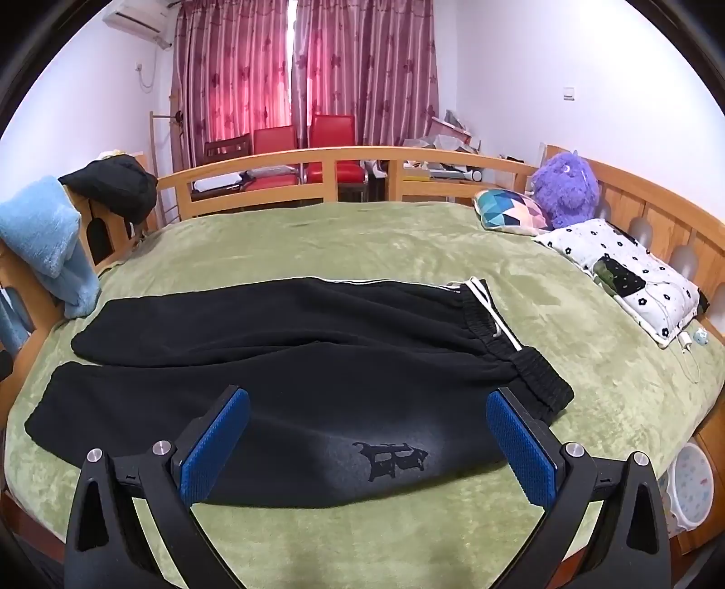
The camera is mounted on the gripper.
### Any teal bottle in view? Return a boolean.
False

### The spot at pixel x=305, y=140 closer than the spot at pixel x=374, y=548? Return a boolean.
False

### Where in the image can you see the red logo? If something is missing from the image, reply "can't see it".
can't see it

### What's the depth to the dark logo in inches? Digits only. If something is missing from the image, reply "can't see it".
10.0

